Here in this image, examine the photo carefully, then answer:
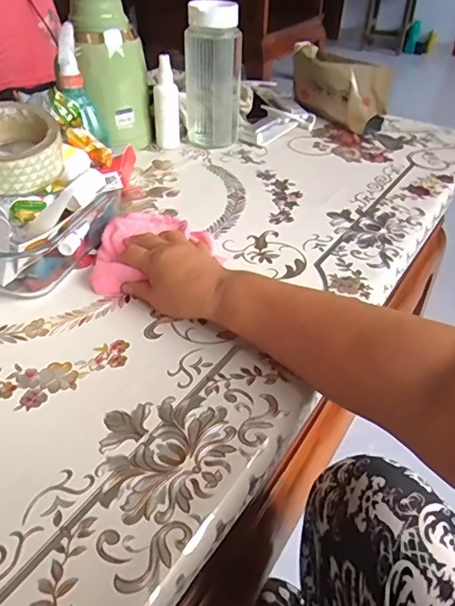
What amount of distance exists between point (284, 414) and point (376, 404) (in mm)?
76

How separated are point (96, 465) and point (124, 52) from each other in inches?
24.60

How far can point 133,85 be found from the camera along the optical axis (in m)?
0.757

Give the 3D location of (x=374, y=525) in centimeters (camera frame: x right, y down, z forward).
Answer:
(11.3, 17.0, 36.5)

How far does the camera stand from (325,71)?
887 millimetres

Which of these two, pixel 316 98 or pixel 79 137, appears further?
pixel 316 98

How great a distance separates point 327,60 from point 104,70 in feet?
1.331

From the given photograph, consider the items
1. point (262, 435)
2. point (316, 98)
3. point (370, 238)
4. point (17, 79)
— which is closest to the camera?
point (262, 435)

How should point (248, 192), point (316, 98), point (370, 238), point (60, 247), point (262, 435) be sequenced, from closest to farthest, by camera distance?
point (262, 435)
point (60, 247)
point (370, 238)
point (248, 192)
point (316, 98)

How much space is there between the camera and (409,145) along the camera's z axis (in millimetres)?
860

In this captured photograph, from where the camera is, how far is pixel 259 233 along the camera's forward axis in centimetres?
60.7

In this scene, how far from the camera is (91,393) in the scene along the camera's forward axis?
401 millimetres

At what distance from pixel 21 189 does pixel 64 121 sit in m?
0.122

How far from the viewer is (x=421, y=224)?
642mm

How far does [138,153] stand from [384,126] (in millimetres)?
480

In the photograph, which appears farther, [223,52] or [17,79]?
[17,79]

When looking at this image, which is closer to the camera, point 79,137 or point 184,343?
point 184,343

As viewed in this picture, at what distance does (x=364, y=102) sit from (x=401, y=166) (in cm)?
16.1

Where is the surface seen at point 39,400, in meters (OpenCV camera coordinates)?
(-0.153, 0.079, 0.393)

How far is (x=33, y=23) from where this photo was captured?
110.1cm

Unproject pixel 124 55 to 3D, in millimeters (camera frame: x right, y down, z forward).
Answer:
(-154, -371, 731)

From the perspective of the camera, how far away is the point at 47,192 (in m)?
0.481

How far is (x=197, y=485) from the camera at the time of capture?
1.107 ft
